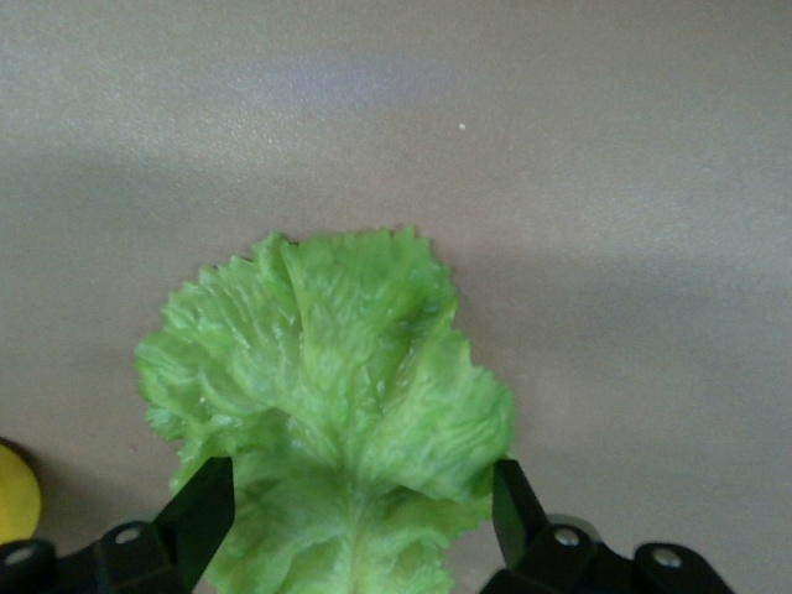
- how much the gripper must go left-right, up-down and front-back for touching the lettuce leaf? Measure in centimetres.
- 1.1 centimeters to the left, then 3.1 centimeters up, then 1.8 centimeters back
